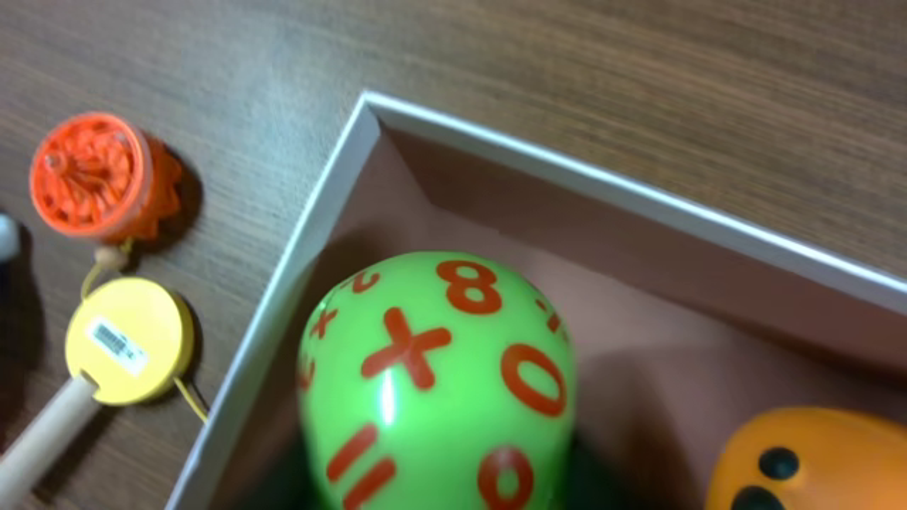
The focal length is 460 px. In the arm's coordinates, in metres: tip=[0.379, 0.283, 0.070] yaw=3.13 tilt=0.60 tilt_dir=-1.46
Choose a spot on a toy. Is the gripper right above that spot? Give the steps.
Toy: pixel (440, 370)
Spot straight below the gripper: (448, 422)
Error right in the image ~ 0.002 m
Error up in the image ~ 0.014 m
Image right, in the arm's axes = (cos(yaw), sin(yaw)) = (cos(3.13), sin(3.13)) = (-1.000, 0.012)
Image up, in the arm's axes = (-sin(yaw), cos(yaw)) = (-0.012, -1.000)
Move = error right * image right + error up * image up = 0.002 * (-1.000, 0.012) + 0.014 * (-0.012, -1.000) = (-0.002, -0.014) m
Target = tip + move = (0.379, 0.283) + (-0.002, -0.014) = (0.377, 0.269) m
Distance to move = sqrt((-0.002)**2 + (-0.014)**2) = 0.014 m
Lined up (within 0.02 m)? 0.014 < 0.02, so yes
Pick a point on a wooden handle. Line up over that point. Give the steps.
Wooden handle: pixel (51, 431)
Spot straight below the gripper: (448, 422)
Error right in the image ~ -0.161 m
Error up in the image ~ -0.020 m
Image right, in the arm's axes = (cos(yaw), sin(yaw)) = (cos(3.13), sin(3.13)) = (-1.000, 0.012)
Image up, in the arm's axes = (-sin(yaw), cos(yaw)) = (-0.012, -1.000)
Move = error right * image right + error up * image up = -0.161 * (-1.000, 0.012) + (-0.020) * (-0.012, -1.000) = (0.161, 0.018) m
Target = tip + move = (0.379, 0.283) + (0.161, 0.018) = (0.540, 0.301) m
Distance to move = sqrt(0.161**2 + 0.018**2) = 0.162 m
Lined up already (within 0.02 m)? 0.162 >= 0.02, so no
